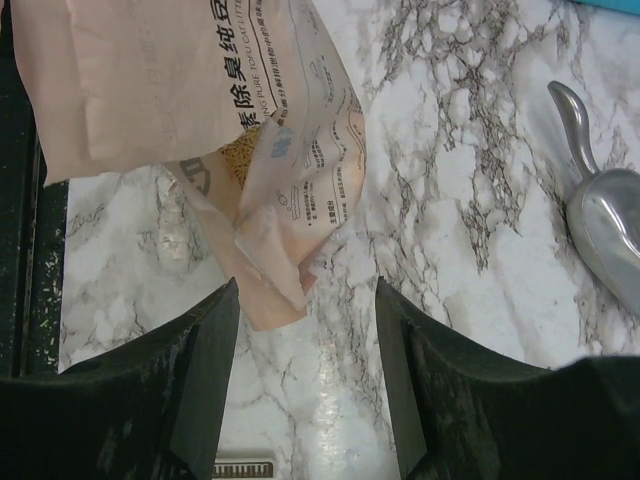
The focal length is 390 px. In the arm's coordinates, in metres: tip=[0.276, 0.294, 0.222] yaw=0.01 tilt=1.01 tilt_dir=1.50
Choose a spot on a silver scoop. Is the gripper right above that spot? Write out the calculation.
Silver scoop: at (603, 209)
Going straight down, the gripper lands at: (295, 294)
Offset right in the picture ≈ 0.301 m
Offset up in the picture ≈ 0.078 m
Picture right, in the arm's axes = (cos(yaw), sin(yaw)) = (cos(0.01), sin(0.01)) = (1.000, 0.010)
Picture up, in the arm's axes = (-sin(yaw), cos(yaw)) = (-0.010, 1.000)
Move = offset right * picture right + offset up * picture up = 0.301 * (1.000, 0.010) + 0.078 * (-0.010, 1.000) = (0.300, 0.081) m
Target = tip + move = (0.276, 0.294) + (0.300, 0.081) = (0.576, 0.375) m
Length of the move = sqrt(0.300^2 + 0.081^2) = 0.311 m
Lined up (within 0.02 m)? 0.311 >= 0.02, so no
